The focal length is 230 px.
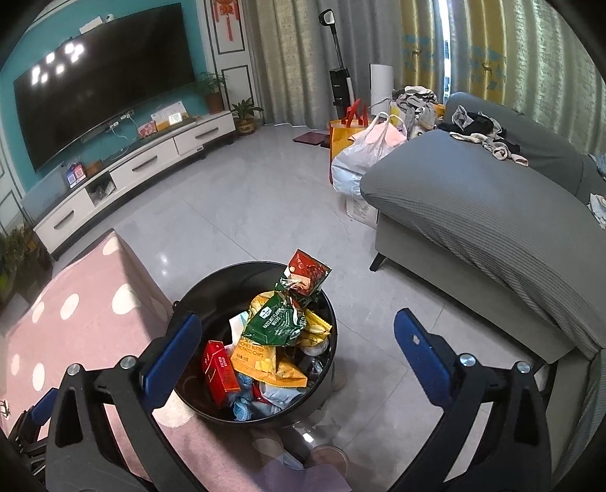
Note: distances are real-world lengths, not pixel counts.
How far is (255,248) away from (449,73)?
62.66 inches

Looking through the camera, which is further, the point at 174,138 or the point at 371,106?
the point at 174,138

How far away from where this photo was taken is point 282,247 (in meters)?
0.957

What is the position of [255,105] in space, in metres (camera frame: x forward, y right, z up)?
(2.237, -0.504, 1.572)

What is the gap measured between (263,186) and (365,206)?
2.196ft

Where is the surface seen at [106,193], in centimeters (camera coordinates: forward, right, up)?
(135.1, -154.6, 41.6)

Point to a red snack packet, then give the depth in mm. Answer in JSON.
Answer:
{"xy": [306, 273], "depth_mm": 264}

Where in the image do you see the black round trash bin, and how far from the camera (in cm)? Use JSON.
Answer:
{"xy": [261, 341], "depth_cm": 22.4}

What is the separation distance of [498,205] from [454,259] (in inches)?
7.25

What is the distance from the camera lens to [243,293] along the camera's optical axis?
354 millimetres

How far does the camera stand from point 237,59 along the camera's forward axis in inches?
70.67

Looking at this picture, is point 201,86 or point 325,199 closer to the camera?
point 325,199

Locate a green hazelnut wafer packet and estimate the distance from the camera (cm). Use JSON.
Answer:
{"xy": [275, 322], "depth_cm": 24.2}

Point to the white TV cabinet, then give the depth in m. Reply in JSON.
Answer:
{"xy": [144, 167], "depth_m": 1.483}

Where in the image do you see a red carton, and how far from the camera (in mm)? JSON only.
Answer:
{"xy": [220, 373], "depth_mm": 261}

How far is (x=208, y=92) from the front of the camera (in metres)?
1.769

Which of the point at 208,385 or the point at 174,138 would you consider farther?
the point at 174,138

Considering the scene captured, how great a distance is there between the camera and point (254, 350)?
0.284m

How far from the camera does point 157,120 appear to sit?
156.6 centimetres

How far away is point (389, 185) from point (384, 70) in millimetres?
1154

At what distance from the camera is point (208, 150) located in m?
2.007

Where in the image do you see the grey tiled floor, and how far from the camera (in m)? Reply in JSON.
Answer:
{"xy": [242, 212], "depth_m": 1.174}

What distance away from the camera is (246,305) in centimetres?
36.7
